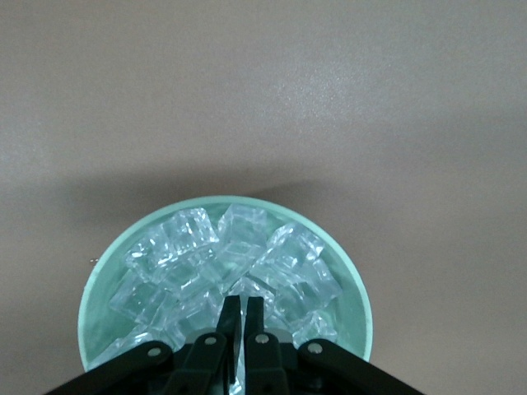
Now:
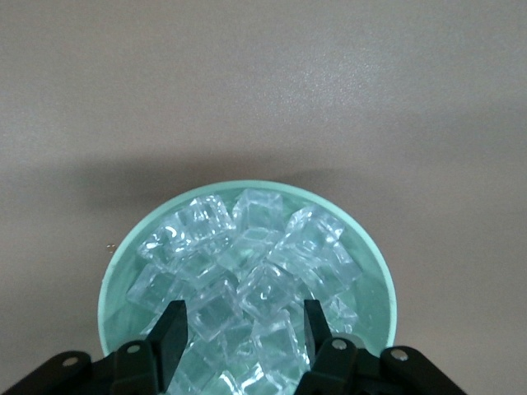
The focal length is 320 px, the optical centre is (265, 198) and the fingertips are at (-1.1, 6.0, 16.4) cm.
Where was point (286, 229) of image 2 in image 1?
[269, 244]
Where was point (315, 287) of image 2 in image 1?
[295, 303]
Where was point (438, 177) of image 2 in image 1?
[413, 184]
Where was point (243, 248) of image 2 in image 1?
[226, 261]
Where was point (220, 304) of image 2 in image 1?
[200, 315]
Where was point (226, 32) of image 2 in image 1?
[200, 51]
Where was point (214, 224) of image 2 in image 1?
[197, 237]
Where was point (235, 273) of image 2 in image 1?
[217, 285]
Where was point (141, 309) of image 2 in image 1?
[122, 318]
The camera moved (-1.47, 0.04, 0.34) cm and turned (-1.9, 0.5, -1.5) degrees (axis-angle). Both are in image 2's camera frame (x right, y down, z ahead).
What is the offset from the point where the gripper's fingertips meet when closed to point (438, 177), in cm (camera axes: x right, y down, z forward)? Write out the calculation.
Same point in image 1: (413, 184)
Lens distortion: small
With the camera's turn undone = (413, 184) rotated by (1.9, -0.5, 1.5) degrees = (410, 177)
Parallax in x = 410 − 438 = -28 px
Pixels from centre = 410 − 265 = 145 px
Depth = (focal length × move right − pixels from centre × move ahead) / parallax = (320 × (-1.47) − 145 × 0.34) / (-28) = (-470.4 − 49.3) / (-28) = -519.7 / (-28) = 18.6 cm
Right of the camera = (x − centre x) × depth / focal length = (438 − 265) × 18.6 / 320 = 10.1 cm
Down from the camera = (y − centre y) × depth / focal length = (177 − 198) × 18.6 / 320 = -1.2 cm
Offset = (right, down, depth) − fingertips = (10.1, -1.2, 18.6) − (-1.1, 6.0, 16.4) = (11.2, -7.2, 2.2) cm
Would the fingertips close on that exact spot? no
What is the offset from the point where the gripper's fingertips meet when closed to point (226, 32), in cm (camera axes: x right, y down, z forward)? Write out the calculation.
Same point in image 1: (200, 51)
Lens distortion: small
With the camera's turn undone = (200, 51) rotated by (1.9, -0.5, 1.5) degrees = (200, 36)
Parallax in x = 200 − 226 = -26 px
Pixels from centre = 200 − 265 = -65 px
Depth = (focal length × move right − pixels from centre × move ahead) / parallax = (320 × (-1.47) − (-65) × 0.34) / (-26) = (-470.4 − (-22.1)) / (-26) = -448.3 / (-26) = 17.2 cm
Right of the camera = (x − centre x) × depth / focal length = (226 − 265) × 17.2 / 320 = -2.1 cm
Down from the camera = (y − centre y) × depth / focal length = (32 − 198) × 17.2 / 320 = -8.9 cm
Offset = (right, down, depth) − fingertips = (-2.1, -8.9, 17.2) − (-1.1, 6.0, 16.4) = (-1.0, -14.9, 0.8) cm
Would the fingertips close on that exact spot? no
